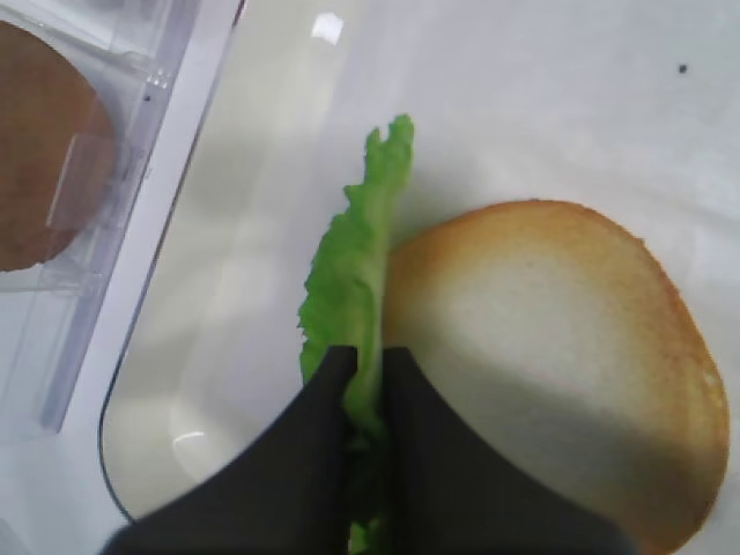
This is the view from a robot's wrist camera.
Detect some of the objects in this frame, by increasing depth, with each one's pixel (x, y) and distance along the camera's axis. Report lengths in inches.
- bread slice: [550, 328], 5.4 in
- white tray: [628, 111], 5.7 in
- brown round patty: [58, 148], 8.6 in
- clear plastic container: [131, 52], 9.5 in

